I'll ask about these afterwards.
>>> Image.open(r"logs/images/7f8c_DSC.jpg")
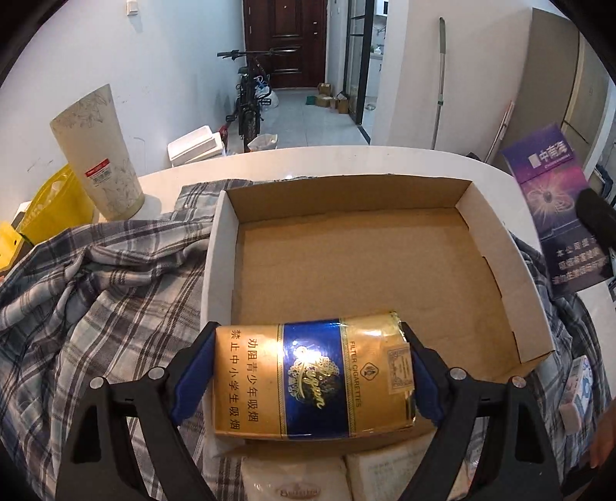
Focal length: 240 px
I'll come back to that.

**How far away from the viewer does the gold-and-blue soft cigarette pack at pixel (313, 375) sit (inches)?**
around 3.4in

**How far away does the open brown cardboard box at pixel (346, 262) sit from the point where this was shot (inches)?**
around 7.3in

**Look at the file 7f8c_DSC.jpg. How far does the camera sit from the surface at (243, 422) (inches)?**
around 3.0in

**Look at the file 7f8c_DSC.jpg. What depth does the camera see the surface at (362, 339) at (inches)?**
around 3.6in

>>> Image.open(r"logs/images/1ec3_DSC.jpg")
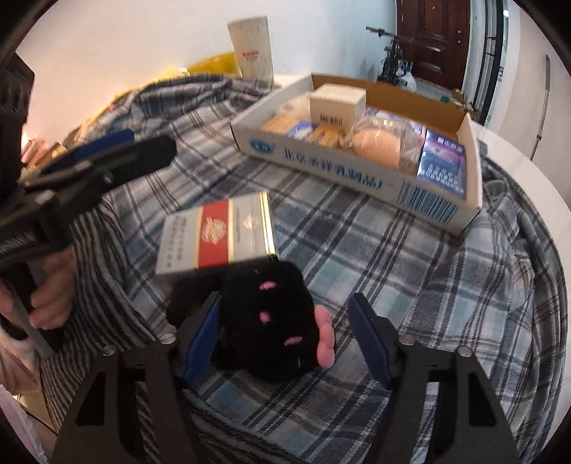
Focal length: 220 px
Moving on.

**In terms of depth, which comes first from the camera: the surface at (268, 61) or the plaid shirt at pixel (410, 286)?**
the plaid shirt at pixel (410, 286)

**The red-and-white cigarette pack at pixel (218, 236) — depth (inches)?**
around 5.6in

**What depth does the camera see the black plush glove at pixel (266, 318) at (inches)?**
around 3.7in

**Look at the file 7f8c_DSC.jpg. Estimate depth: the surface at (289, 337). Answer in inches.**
around 3.8in

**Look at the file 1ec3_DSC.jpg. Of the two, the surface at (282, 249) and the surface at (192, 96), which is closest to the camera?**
the surface at (282, 249)

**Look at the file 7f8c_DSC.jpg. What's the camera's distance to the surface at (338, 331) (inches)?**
around 3.7in

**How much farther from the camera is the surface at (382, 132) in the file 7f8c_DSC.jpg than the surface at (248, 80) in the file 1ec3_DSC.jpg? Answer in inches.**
39.2in

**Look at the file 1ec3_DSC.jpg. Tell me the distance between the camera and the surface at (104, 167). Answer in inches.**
around 2.5in

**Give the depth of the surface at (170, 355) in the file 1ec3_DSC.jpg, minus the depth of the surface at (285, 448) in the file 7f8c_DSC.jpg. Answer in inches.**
-1.8in

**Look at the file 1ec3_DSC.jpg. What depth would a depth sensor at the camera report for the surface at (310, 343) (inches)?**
around 3.7in

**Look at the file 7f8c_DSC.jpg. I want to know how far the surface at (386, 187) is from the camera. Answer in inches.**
around 7.7in

